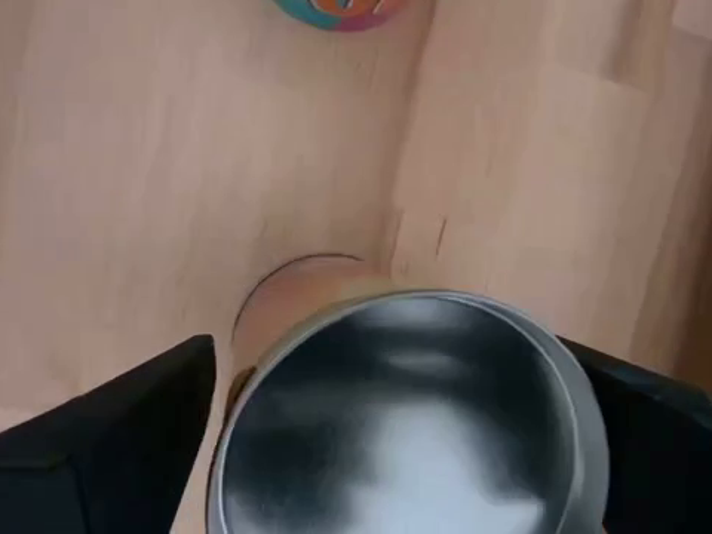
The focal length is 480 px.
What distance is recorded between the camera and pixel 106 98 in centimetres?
14.8

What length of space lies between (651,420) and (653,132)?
154 mm

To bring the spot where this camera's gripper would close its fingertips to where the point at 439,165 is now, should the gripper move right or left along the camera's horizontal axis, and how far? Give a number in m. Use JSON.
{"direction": "right", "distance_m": 0.023}

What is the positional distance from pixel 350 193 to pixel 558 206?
80 millimetres

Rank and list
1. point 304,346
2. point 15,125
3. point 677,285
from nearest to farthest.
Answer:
point 304,346 < point 15,125 < point 677,285

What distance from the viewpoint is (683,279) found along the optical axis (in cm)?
19.9

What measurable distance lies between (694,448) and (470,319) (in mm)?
34

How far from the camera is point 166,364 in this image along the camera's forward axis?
8.7 centimetres

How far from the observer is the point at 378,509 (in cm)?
7.8

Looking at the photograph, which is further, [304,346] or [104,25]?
[104,25]

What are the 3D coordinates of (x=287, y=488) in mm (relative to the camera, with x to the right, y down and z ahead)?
(-11, 35, 75)

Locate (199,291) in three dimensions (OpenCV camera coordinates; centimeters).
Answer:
(-5.3, 0.8, 16.0)

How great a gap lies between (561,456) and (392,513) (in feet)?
0.098

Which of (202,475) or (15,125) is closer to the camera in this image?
(15,125)

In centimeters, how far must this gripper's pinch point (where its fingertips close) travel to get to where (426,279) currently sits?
7.1

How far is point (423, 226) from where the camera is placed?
0.174 metres

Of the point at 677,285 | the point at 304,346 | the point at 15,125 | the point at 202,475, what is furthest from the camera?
the point at 677,285

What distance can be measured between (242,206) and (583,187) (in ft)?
0.418

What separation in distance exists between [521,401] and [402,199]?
0.103 m

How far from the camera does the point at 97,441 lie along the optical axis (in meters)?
0.061

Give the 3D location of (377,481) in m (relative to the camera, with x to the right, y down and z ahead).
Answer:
(0.003, 0.035, 0.078)

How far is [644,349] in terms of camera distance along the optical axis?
0.650 ft

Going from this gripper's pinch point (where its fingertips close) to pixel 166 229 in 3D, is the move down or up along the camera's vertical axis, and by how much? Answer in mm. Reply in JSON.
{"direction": "up", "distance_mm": 32}

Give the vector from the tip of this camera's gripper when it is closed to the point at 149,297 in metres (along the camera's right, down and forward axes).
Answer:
(-0.075, -0.009, 0.047)

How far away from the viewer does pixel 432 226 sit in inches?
6.87

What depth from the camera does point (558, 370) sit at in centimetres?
8.0

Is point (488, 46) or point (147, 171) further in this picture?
point (488, 46)
